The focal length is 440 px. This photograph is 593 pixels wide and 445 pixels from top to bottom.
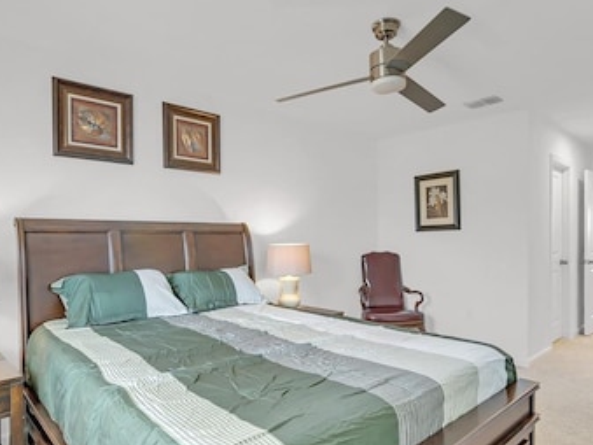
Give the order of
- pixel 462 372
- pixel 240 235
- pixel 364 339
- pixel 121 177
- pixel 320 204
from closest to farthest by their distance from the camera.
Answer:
pixel 462 372
pixel 364 339
pixel 121 177
pixel 240 235
pixel 320 204

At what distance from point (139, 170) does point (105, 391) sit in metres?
2.23

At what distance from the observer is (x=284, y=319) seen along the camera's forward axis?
2.87 m

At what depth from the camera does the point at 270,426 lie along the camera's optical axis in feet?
4.12

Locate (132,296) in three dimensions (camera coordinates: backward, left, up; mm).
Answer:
(-2841, 1063, -491)

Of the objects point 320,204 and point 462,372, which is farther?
point 320,204

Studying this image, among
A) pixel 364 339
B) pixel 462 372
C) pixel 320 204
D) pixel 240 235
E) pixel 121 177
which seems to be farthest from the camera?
pixel 320 204

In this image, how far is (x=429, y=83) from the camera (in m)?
3.71

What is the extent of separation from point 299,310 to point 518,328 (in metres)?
2.49

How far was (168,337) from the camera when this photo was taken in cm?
238

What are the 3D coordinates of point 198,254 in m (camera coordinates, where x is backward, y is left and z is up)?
(-3.66, 0.81, -0.28)

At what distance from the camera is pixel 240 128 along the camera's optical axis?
13.8ft

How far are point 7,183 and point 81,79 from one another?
2.96ft

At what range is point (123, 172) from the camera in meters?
3.41

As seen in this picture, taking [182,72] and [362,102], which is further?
[362,102]

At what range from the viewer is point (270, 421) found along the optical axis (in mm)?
1292

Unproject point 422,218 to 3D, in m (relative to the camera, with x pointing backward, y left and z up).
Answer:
(-5.20, -1.52, 0.04)

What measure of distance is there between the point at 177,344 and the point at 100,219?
4.82 feet

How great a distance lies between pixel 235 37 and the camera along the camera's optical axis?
9.52ft

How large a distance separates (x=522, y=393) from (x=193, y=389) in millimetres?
1480

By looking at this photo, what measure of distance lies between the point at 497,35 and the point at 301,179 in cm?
238

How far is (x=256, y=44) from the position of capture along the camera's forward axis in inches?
118
